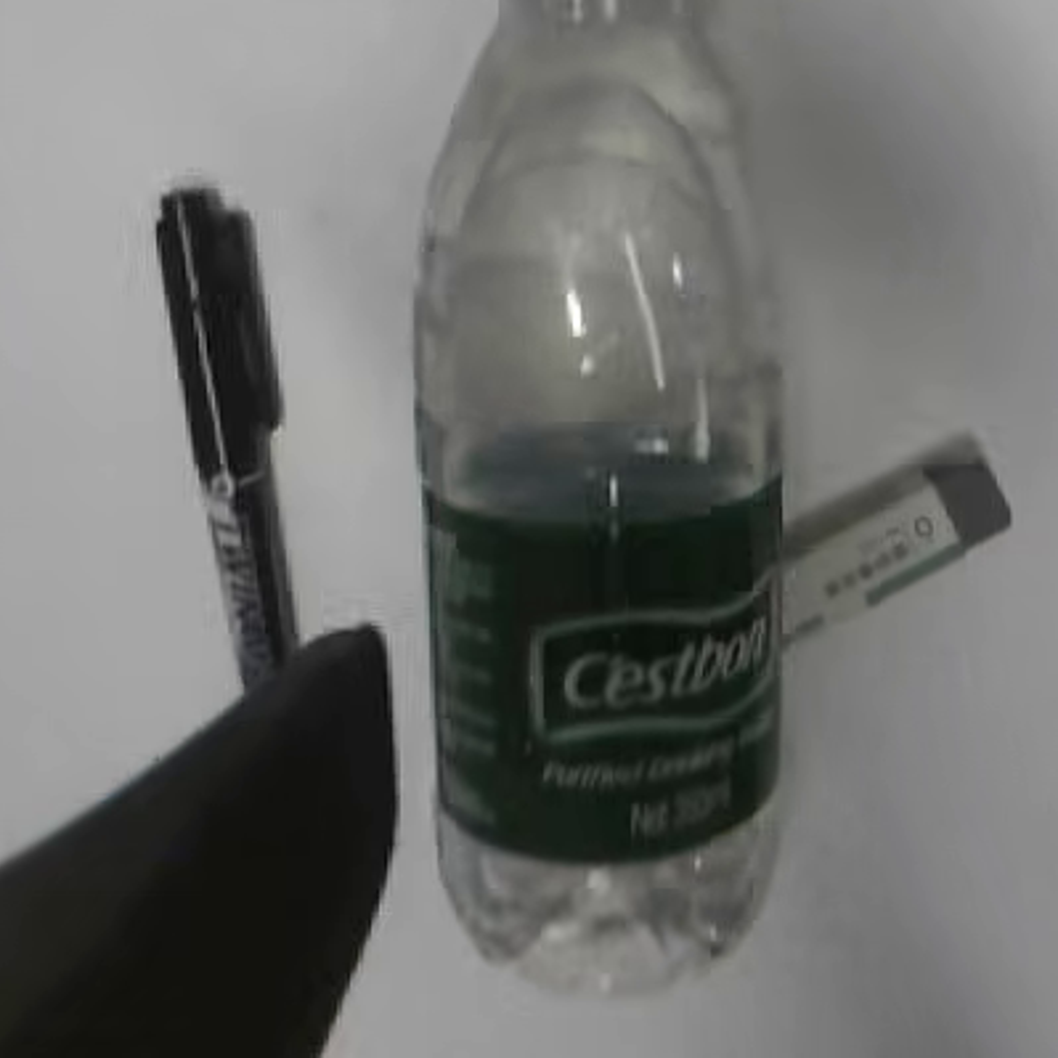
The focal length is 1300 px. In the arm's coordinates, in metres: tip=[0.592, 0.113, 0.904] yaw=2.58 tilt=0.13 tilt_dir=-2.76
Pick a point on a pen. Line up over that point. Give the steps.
Pen: pixel (208, 242)
Spot straight below the gripper: (692, 460)
Gap right in the picture ~ -0.080 m
Gap up in the picture ~ 0.025 m
Picture right, in the arm's axes = (cos(yaw), sin(yaw)) = (cos(2.58), sin(2.58)) = (-0.846, 0.533)
Picture up, in the arm's axes = (-sin(yaw), cos(yaw)) = (-0.533, -0.846)
Move = gap right * picture right + gap up * picture up = -0.080 * (-0.846, 0.533) + 0.025 * (-0.533, -0.846) = (0.054, -0.064) m
Goal = tip + move = (0.592, 0.113) + (0.054, -0.064) = (0.646, 0.049) m
Distance to move = sqrt(0.054**2 + (-0.064)**2) = 0.084 m
Lined up to begin with (within 0.02 m)? 0.084 >= 0.02, so no
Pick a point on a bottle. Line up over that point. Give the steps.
Bottle: pixel (595, 330)
Spot straight below the gripper: (692, 460)
Gap right in the picture ~ -0.014 m
Gap up in the picture ~ 0.019 m
Picture right, in the arm's axes = (cos(yaw), sin(yaw)) = (cos(2.58), sin(2.58)) = (-0.846, 0.533)
Picture up, in the arm's axes = (-sin(yaw), cos(yaw)) = (-0.533, -0.846)
Move = gap right * picture right + gap up * picture up = -0.014 * (-0.846, 0.533) + 0.019 * (-0.533, -0.846) = (0.002, -0.024) m
Goal = tip + move = (0.592, 0.113) + (0.002, -0.024) = (0.594, 0.089) m
Distance to move = sqrt(0.002**2 + (-0.024)**2) = 0.024 m
Lined up to begin with (within 0.02 m)? 0.024 >= 0.02, so no
